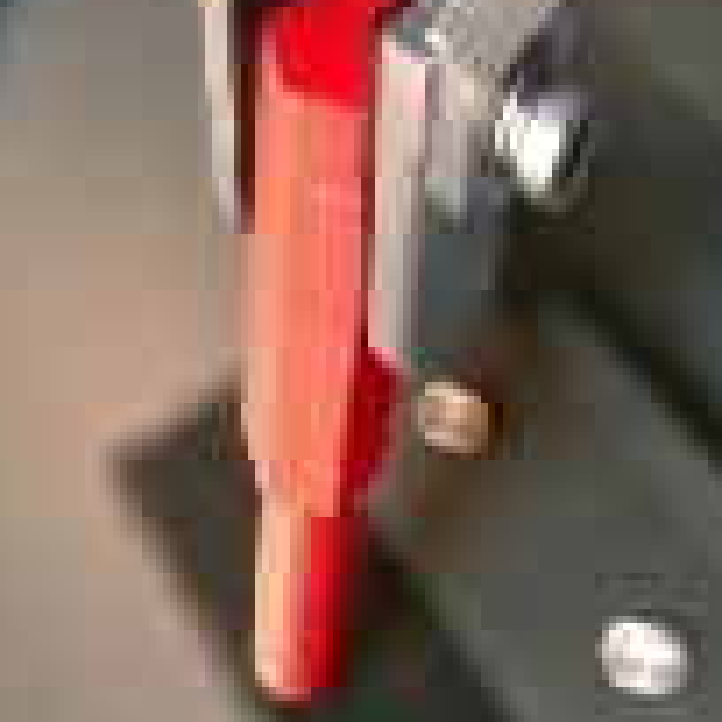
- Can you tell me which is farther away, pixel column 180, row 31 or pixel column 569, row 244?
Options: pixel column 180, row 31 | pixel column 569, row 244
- pixel column 180, row 31
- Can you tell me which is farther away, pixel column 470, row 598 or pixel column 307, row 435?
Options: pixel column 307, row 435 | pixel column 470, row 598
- pixel column 470, row 598
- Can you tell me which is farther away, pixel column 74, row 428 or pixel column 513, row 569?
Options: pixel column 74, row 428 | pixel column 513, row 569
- pixel column 74, row 428
